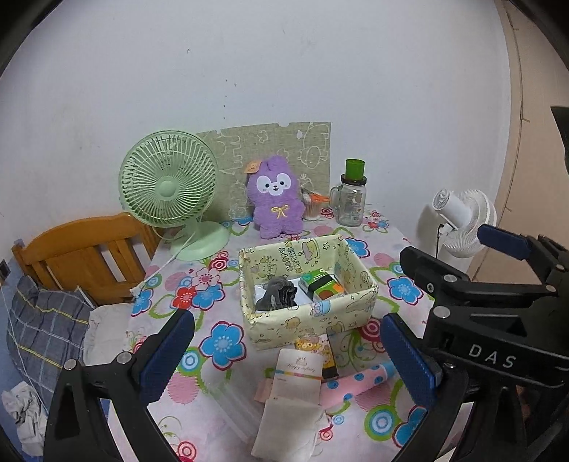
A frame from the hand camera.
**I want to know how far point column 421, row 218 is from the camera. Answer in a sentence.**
From where the picture was taken, point column 421, row 218 is about 85.8 centimetres away.

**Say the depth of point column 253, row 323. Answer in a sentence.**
The photo places point column 253, row 323 at a depth of 26.5 centimetres.

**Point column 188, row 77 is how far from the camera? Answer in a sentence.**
Along the camera's viewing axis, point column 188, row 77 is 46.0 centimetres out.

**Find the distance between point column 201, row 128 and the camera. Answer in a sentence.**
From where the picture was taken, point column 201, row 128 is about 54.8 centimetres away.

